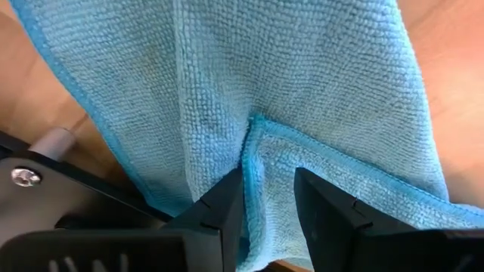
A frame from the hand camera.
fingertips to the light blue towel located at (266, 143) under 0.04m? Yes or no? Yes
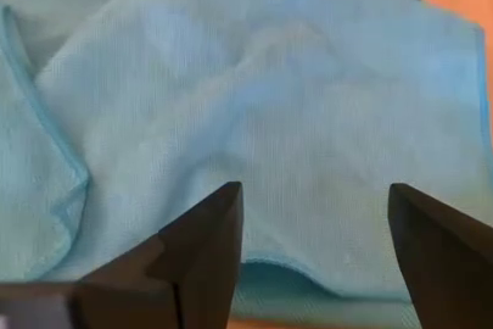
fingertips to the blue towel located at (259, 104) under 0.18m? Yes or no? Yes
